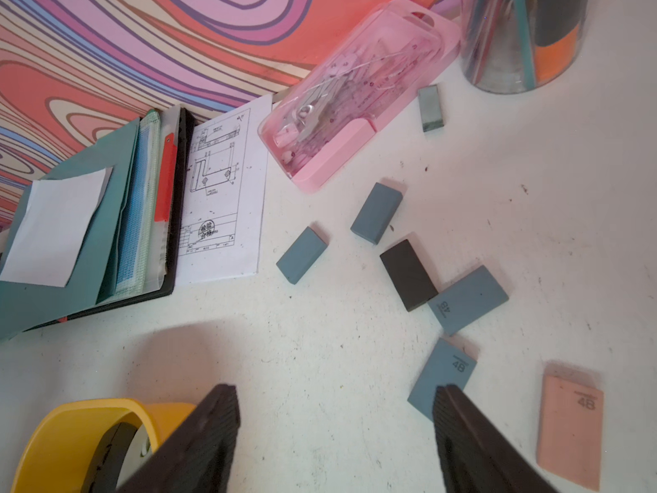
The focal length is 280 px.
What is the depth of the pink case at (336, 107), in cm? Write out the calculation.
True size ≈ 20.3 cm
Edge pixels: (279, 163), (435, 14)
Size in pixels = √((435 - 279)² + (163 - 14)²) = 216 px
Depth = focal length · true size / size in pixels = 280 · 20.3 / 216 = 26.3 cm
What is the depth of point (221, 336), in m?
0.272
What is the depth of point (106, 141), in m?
0.405
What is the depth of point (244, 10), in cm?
29.3
